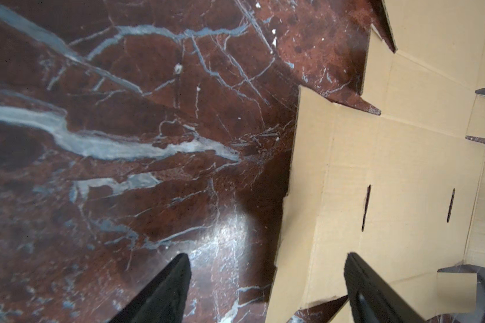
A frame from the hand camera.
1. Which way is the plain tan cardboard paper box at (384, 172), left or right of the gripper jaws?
Right, as far as I can tell.
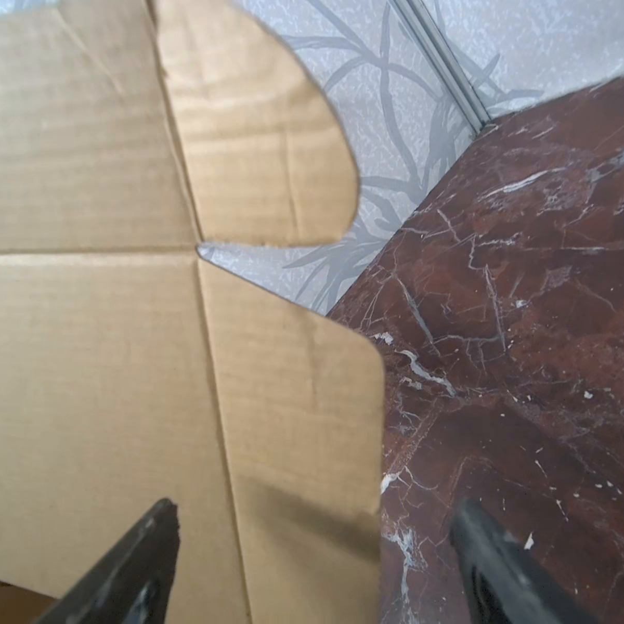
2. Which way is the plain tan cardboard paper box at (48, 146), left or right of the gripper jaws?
Left, as far as I can tell.
